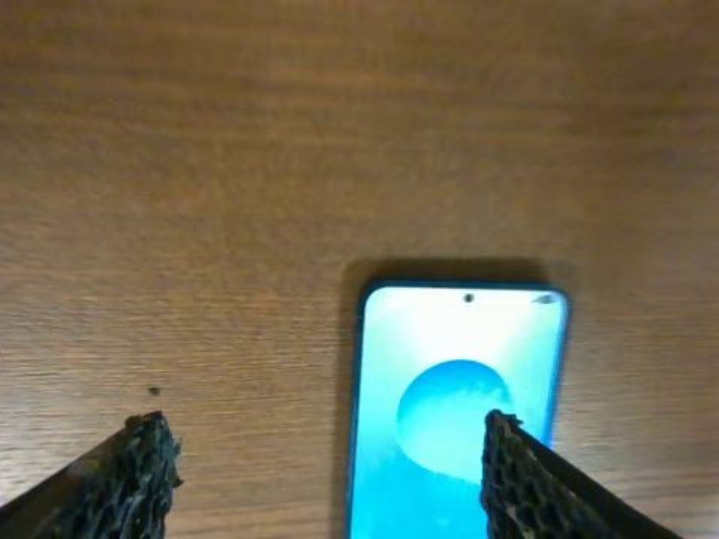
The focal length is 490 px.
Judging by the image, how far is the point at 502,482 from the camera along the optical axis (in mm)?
92

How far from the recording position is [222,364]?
0.17m

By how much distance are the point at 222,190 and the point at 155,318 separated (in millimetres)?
50

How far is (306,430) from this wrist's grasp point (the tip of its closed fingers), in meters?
0.09

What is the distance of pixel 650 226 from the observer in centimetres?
18.5

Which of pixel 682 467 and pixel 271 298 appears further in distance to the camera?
pixel 682 467

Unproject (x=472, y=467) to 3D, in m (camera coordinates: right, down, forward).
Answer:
(0.042, 0.075, 0.184)

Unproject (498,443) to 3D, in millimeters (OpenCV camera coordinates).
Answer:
(27, 34, 95)

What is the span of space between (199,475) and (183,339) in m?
0.05

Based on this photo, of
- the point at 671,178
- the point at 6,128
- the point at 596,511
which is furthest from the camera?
the point at 671,178

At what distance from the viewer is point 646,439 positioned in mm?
204

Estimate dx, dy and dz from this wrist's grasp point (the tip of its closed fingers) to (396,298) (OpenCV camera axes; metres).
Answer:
(0.018, -0.024, 0.072)

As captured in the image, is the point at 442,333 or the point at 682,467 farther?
the point at 682,467

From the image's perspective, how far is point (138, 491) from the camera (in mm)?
77

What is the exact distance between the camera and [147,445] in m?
0.08

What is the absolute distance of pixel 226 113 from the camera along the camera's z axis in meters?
0.16

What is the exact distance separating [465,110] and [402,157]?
0.088 ft

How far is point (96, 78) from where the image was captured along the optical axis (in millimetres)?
148

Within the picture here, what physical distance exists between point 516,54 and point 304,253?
98 mm

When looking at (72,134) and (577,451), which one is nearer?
(72,134)

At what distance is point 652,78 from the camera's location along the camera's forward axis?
6.85 inches

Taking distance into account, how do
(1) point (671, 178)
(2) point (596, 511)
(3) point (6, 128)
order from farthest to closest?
(1) point (671, 178)
(3) point (6, 128)
(2) point (596, 511)

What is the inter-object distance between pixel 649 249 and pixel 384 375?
0.364ft

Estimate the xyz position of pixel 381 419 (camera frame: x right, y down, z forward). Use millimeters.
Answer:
(8, 55, 177)

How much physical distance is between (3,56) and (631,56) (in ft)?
0.67

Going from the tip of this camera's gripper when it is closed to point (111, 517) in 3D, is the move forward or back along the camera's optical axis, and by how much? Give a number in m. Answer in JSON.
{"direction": "back", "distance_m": 0.026}

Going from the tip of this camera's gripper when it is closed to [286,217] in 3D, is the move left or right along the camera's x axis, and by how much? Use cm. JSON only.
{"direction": "left", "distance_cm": 2.0}
